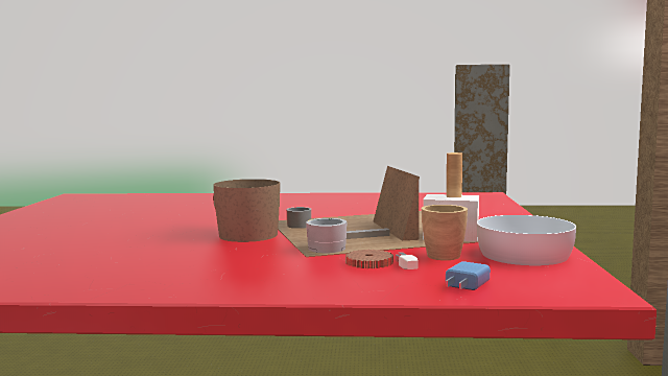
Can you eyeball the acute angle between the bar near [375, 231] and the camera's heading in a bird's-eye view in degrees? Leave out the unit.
74
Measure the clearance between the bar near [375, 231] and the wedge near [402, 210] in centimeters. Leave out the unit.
0.5
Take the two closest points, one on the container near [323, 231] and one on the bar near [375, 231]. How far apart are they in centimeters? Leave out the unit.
2.8
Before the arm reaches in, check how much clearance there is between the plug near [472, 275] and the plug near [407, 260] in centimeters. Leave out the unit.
4.6
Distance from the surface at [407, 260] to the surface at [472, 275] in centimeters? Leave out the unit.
8.6
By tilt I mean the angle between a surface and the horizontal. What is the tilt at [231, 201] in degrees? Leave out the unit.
87
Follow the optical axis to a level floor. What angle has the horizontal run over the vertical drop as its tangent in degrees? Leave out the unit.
82
